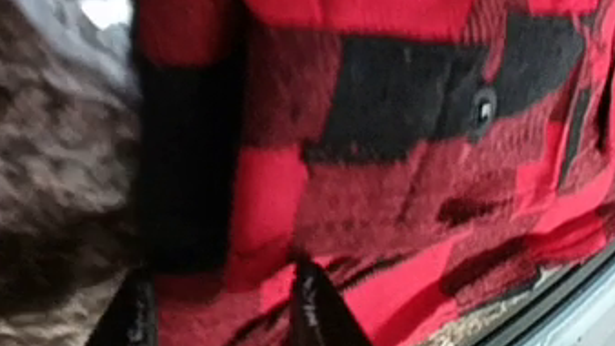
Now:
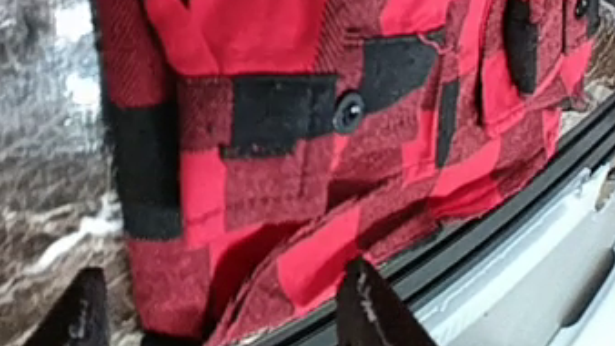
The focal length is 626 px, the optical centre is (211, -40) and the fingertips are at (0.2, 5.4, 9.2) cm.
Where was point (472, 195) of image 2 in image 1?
[575, 235]
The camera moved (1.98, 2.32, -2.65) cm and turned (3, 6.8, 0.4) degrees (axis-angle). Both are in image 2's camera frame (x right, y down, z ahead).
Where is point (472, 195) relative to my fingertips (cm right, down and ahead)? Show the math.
Match in image 1: (575, 235)
Lens distortion: too large to triangulate
Depth by eye: about 23.2 cm
Right of the camera: about 10.8 cm
Down from the camera: about 9.8 cm
Offset = (right, down, depth) - fingertips = (10.8, 9.8, 23.2) - (0.2, 5.4, 9.2) = (10.6, 4.4, 14.0) cm
Would closing now pinch that exact spot? no
